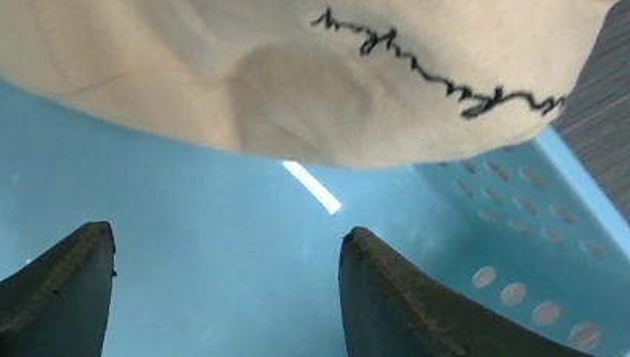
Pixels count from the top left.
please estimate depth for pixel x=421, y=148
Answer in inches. 6.7 inches
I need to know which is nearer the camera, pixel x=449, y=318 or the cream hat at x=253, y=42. pixel x=449, y=318
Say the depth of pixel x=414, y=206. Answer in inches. 10.0 inches
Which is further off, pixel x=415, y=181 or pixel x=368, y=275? pixel x=415, y=181
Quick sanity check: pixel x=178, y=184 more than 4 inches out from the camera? yes
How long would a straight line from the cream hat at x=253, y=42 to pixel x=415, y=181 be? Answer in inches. 3.8 inches
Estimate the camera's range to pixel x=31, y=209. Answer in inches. 8.3 inches
